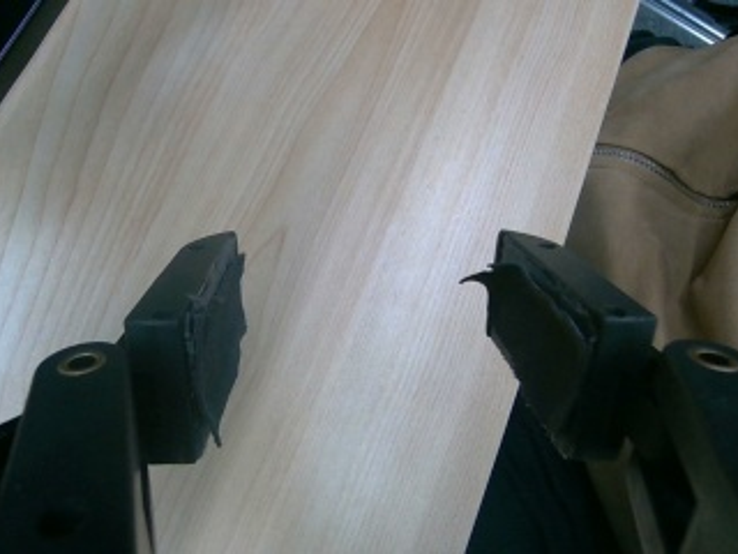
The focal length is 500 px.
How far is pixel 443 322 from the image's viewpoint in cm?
22.8

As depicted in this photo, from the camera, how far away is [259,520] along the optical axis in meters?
0.194

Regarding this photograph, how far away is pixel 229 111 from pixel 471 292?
0.444ft

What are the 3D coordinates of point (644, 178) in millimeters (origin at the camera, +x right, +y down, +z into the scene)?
(141, -51, 268)

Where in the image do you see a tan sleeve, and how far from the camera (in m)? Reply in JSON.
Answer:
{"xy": [720, 174], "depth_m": 0.265}

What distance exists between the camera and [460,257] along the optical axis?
23.5cm

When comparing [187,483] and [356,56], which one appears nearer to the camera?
[187,483]

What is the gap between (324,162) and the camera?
224 mm

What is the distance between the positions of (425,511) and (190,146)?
184mm

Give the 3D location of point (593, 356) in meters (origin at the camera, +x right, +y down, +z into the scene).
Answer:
(0.034, 0.012, 0.077)

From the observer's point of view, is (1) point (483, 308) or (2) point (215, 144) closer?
(2) point (215, 144)

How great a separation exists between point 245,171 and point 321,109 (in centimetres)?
4.6

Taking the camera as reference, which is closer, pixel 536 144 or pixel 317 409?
pixel 317 409

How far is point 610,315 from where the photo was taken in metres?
0.076

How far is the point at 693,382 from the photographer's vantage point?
0.227 feet

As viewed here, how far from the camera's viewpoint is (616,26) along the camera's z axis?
0.926 ft

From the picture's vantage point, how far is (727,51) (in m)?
0.287

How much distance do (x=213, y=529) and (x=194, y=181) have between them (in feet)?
0.461
